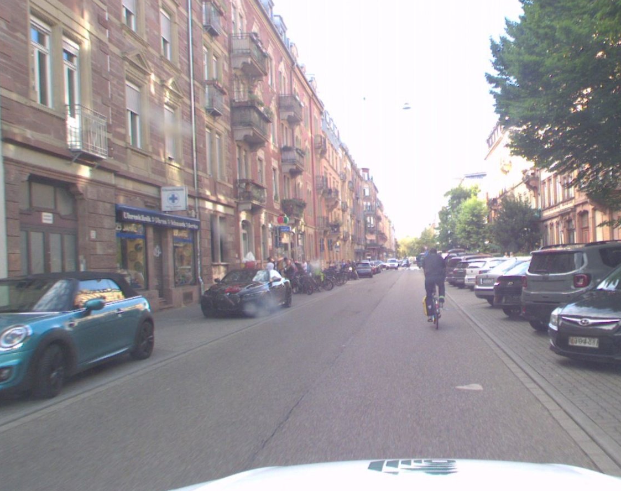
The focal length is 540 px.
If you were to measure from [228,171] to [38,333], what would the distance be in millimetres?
19046

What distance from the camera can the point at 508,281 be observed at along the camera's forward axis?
12.1m

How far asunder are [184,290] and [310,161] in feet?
90.9

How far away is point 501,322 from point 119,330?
8.04m

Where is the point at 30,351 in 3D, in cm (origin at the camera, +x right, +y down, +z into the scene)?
(-299, 116, 651)

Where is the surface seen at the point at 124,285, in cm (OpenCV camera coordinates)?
(-282, 62, 907)

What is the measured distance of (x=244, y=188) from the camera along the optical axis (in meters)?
27.6

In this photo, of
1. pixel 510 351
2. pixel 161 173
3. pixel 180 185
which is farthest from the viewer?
pixel 180 185

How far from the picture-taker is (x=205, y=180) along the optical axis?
22553mm

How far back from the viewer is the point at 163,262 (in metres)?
19.4

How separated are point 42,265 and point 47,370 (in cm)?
751

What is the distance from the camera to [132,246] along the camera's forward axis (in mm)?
18188

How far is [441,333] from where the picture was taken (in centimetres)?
1094

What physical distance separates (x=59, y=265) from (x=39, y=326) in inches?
306

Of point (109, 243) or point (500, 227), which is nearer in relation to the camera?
point (109, 243)

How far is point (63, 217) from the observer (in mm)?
14274

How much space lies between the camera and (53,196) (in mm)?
13991

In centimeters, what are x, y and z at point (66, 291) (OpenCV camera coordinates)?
(-386, 74, 959)

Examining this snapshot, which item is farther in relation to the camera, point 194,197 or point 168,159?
point 194,197

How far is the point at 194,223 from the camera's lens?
2111 cm

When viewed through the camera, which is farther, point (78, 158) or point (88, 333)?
point (78, 158)

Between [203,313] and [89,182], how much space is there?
5250 millimetres

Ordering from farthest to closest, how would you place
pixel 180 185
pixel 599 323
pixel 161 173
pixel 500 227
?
pixel 500 227 > pixel 180 185 > pixel 161 173 > pixel 599 323
